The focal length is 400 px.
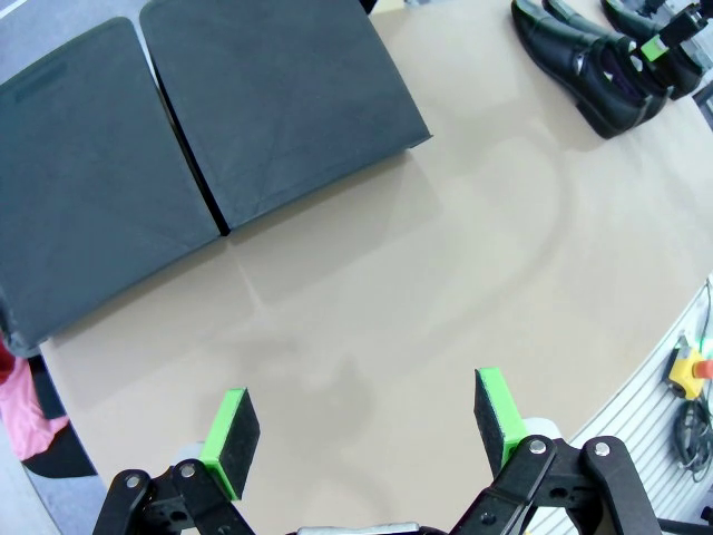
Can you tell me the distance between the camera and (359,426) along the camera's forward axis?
14.79 inches

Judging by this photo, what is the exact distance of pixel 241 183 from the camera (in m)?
0.331

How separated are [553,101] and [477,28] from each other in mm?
157

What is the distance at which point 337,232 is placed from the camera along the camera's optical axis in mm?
409

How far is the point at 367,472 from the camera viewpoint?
368mm

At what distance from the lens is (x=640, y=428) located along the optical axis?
576 millimetres

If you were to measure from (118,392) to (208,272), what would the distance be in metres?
0.154

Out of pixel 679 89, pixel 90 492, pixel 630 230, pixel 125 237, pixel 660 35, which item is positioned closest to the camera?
pixel 125 237

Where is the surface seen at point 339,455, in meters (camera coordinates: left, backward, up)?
(0.018, -0.367, -0.176)

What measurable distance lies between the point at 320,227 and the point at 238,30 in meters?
0.215

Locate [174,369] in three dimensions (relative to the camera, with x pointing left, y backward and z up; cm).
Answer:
(17.7, -35.6, -9.2)

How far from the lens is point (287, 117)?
0.342m

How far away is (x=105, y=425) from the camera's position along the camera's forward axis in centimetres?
33.0

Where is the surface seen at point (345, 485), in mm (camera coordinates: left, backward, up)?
(12, -361, -208)

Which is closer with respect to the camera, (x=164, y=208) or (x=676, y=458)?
(x=164, y=208)

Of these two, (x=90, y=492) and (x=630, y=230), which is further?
(x=90, y=492)

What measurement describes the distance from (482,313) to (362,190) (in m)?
0.185

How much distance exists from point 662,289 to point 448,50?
46.2 cm

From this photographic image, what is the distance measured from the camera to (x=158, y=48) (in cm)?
30.4

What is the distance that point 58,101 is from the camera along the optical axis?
277 millimetres

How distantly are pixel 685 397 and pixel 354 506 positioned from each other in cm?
69.4

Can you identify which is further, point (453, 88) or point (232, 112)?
point (453, 88)

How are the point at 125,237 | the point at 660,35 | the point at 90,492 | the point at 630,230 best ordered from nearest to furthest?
the point at 125,237 → the point at 660,35 → the point at 630,230 → the point at 90,492
